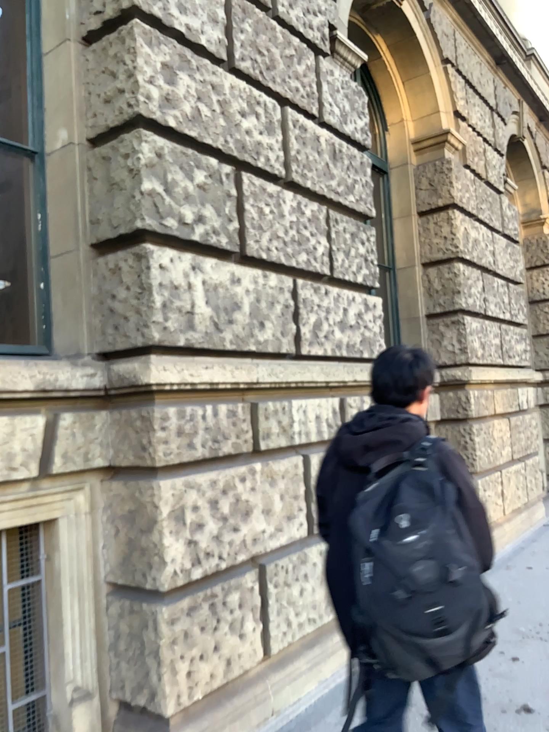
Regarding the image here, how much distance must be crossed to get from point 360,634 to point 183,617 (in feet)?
3.81

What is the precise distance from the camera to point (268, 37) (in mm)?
3576

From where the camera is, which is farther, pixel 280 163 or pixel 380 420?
pixel 280 163

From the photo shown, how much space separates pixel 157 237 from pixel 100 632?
1.72 meters

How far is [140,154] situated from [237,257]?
0.70 m

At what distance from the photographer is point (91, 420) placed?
2645 millimetres

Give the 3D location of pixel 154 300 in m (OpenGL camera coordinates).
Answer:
(-0.51, 0.25, -2.64)

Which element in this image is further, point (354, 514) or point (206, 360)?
point (206, 360)

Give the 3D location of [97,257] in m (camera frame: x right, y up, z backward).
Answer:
(-0.80, 0.46, -2.81)

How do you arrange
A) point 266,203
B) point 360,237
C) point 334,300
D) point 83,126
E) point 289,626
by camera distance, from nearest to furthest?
point 83,126 < point 289,626 < point 266,203 < point 334,300 < point 360,237

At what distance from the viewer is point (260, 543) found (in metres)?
3.08

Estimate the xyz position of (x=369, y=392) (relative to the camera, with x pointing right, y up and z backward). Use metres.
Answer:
(0.31, -0.11, -2.00)

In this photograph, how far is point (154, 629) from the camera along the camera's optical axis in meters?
2.58

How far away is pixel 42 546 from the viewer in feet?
8.51

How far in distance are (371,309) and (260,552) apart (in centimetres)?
194

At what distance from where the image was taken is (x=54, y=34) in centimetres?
299

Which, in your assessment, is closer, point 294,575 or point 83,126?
point 83,126

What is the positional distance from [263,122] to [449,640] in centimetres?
280

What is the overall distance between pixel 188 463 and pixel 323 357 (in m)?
1.18

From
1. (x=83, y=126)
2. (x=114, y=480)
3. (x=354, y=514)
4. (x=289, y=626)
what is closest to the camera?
(x=354, y=514)

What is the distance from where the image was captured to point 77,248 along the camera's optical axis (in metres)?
2.86

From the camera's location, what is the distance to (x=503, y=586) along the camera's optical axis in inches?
188

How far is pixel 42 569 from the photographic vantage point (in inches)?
102
